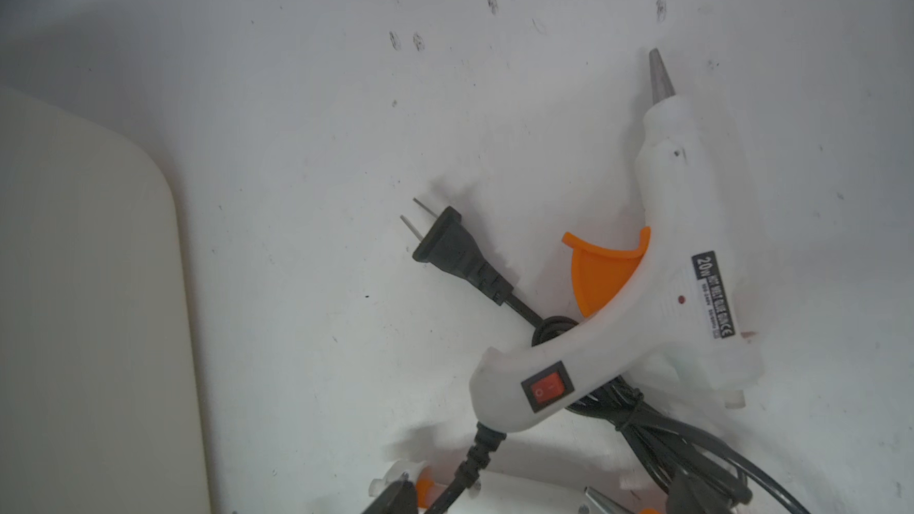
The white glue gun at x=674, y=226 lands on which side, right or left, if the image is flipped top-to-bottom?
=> right
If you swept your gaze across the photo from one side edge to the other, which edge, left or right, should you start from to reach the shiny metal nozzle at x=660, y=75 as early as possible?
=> right
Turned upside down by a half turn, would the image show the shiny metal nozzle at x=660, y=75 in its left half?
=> yes
